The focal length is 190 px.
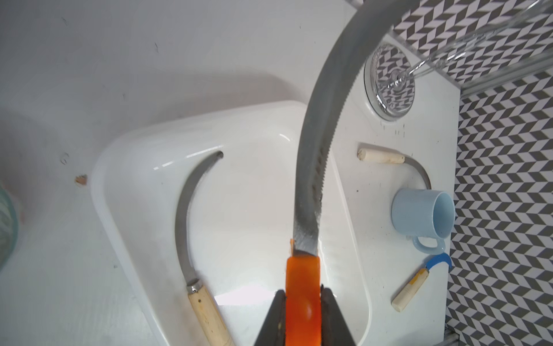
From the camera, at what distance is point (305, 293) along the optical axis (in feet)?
0.270

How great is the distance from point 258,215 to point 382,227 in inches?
11.18

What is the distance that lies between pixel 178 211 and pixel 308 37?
1.107 feet

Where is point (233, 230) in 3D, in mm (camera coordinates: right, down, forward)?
(-83, 63, 278)

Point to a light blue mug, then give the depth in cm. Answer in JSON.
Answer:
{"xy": [418, 212], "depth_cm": 39.2}

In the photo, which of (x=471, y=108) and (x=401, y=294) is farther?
(x=471, y=108)

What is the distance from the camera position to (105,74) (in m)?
0.214

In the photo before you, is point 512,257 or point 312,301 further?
point 512,257

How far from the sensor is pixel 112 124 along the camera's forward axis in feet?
0.710

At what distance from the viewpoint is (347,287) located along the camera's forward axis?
0.342 m

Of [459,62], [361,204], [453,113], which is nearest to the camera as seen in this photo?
[361,204]

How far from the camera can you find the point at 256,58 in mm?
295

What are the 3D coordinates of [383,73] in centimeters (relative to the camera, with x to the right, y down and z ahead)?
(19.2, -21.5, 40.1)

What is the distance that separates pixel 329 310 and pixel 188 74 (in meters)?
0.293

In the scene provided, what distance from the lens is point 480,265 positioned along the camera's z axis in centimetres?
55.5

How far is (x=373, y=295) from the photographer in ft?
1.356

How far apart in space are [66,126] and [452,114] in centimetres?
81.4

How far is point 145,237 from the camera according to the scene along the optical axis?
0.755 ft
